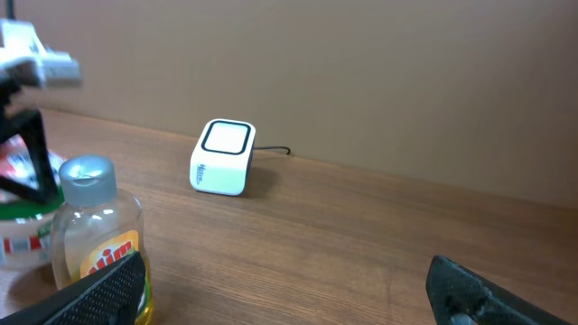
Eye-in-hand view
**Question:** Forward distance along the approach axis, fingertips to the yellow bottle in inches? A rough figure will do. Return JSON.
**Answer:** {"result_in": 3}

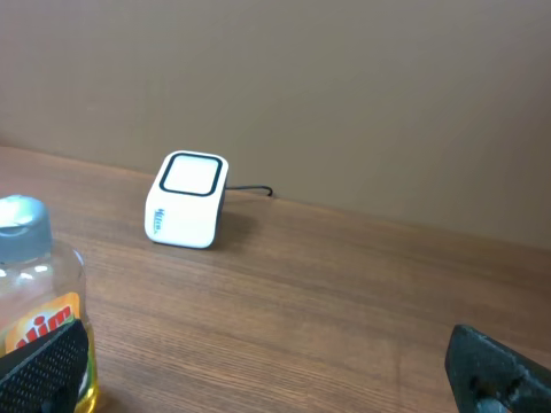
**Question:** Forward distance along the approach axis, fingertips to the yellow bottle in inches? A rough figure will do. Return JSON.
**Answer:** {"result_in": 3}

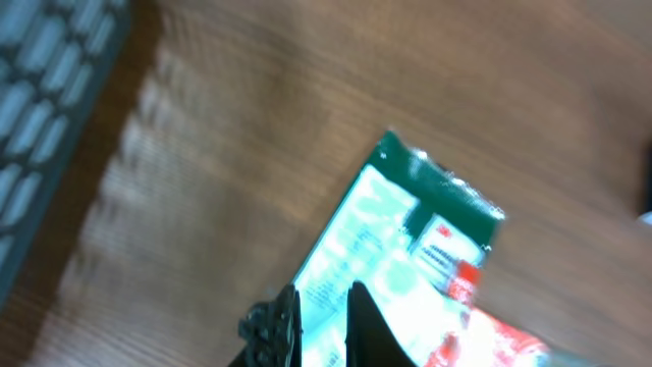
**Question:** Forward distance along the approach axis, fingertips to the pale green packet in inches? A rough figure will do. Return JSON.
**Answer:** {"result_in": 7}

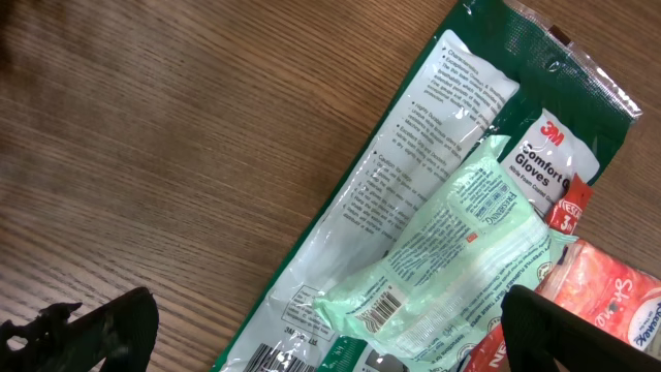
**Question:** Forward distance along the approach axis, fingertips to the pale green packet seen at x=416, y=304 in inches? A rough figure will do. Return JSON.
**Answer:** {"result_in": 2}

